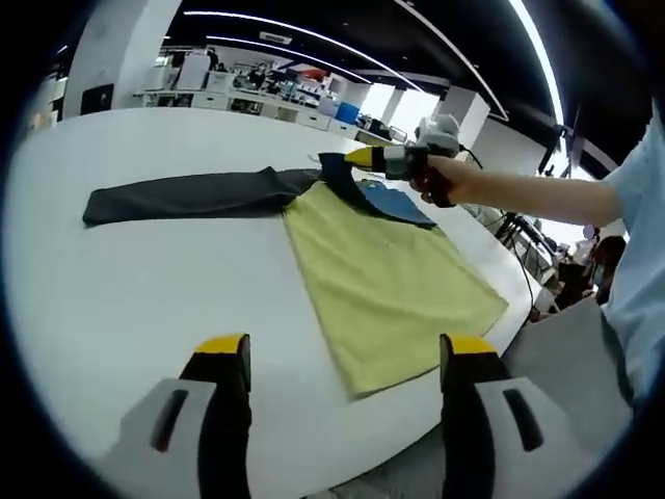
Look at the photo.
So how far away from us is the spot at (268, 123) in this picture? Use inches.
The depth is 30.9 in.

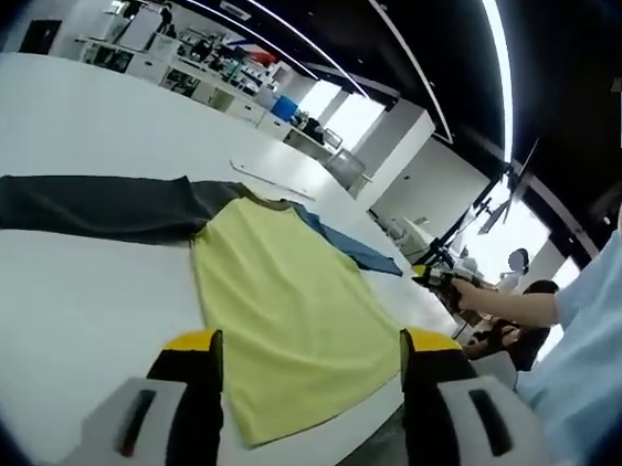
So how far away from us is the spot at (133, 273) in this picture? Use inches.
The depth is 6.9 in.

